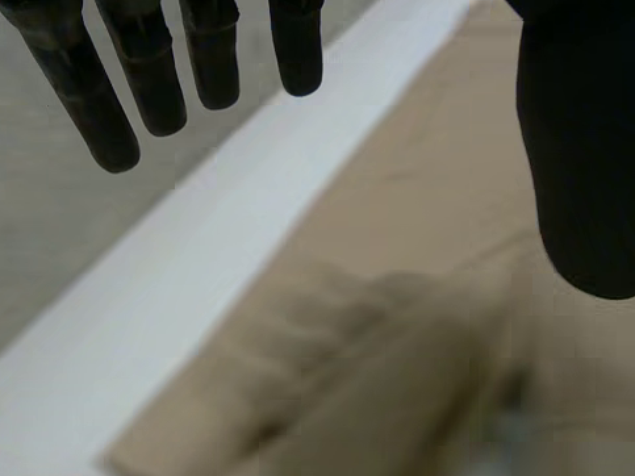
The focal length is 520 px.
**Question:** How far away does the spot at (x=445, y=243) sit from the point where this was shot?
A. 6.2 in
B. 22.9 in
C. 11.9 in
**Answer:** C

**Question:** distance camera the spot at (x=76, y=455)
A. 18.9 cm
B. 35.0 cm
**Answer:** B

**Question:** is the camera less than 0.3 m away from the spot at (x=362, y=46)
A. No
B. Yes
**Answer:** A

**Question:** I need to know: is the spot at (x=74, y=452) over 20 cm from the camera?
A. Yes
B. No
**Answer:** A

